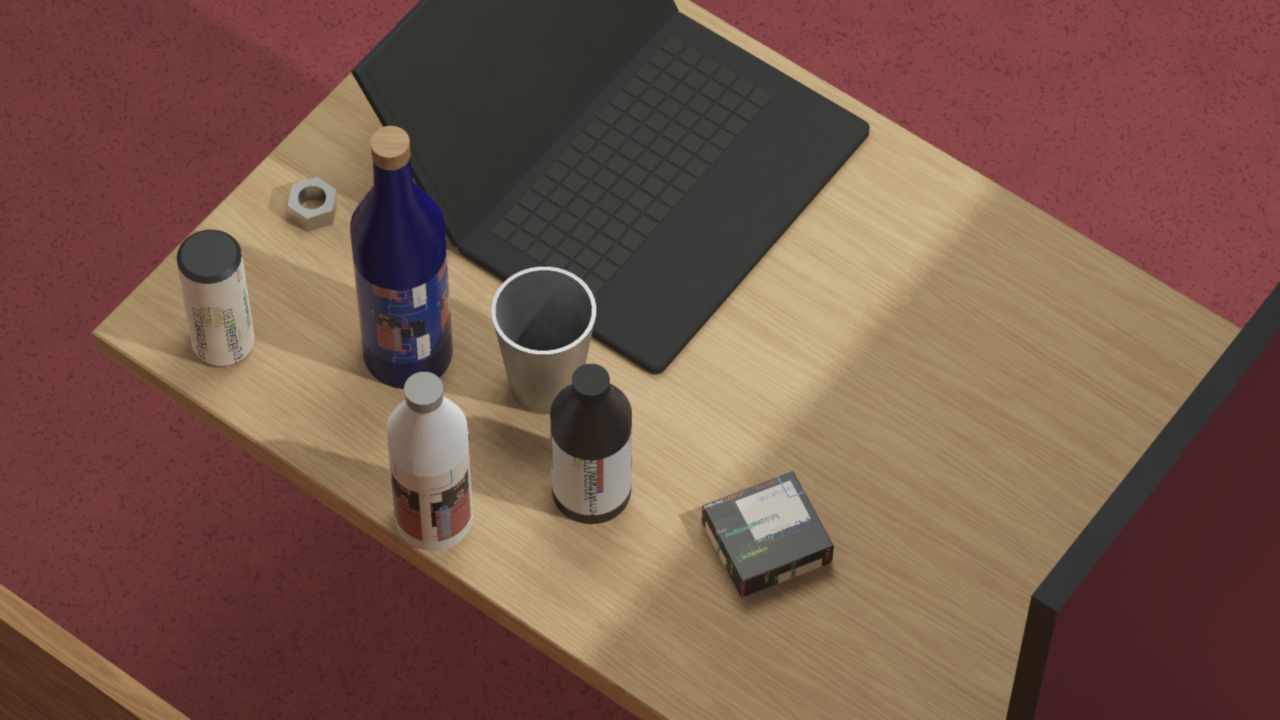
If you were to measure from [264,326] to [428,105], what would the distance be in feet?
0.77

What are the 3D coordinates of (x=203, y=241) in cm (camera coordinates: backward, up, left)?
(-294.5, 9.7, 35.6)

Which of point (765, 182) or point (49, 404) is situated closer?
point (765, 182)

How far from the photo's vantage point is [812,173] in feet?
10.29

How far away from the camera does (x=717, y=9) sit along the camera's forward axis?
4048 millimetres

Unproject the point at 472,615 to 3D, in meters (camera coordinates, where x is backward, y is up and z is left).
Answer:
(-3.634, -0.257, 0.168)

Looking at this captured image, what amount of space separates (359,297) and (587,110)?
33.3 cm

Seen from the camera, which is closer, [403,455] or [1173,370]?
[403,455]

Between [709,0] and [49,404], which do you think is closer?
[49,404]

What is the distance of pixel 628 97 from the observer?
3.18m

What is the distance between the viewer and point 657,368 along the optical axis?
302.9 centimetres

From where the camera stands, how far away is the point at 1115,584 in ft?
7.94

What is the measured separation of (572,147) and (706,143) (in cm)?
11.7

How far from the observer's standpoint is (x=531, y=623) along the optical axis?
2.91 m

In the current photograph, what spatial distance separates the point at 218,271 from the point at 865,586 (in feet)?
1.92

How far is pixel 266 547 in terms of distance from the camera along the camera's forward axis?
3674 millimetres

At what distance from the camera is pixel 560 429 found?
9.394 ft
